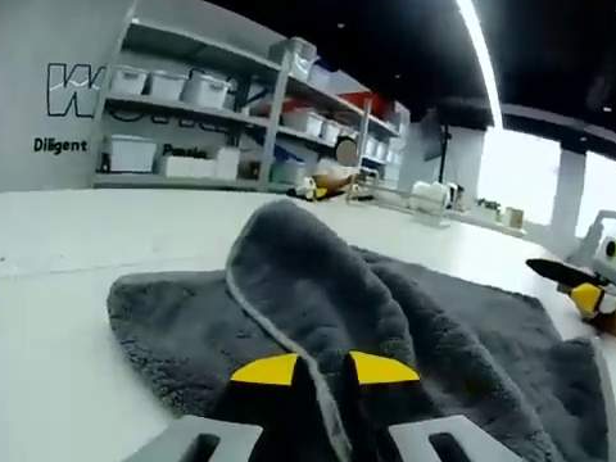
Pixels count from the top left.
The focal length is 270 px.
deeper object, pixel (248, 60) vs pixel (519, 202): pixel (519, 202)
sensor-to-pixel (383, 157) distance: 407 cm
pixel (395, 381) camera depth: 8 cm
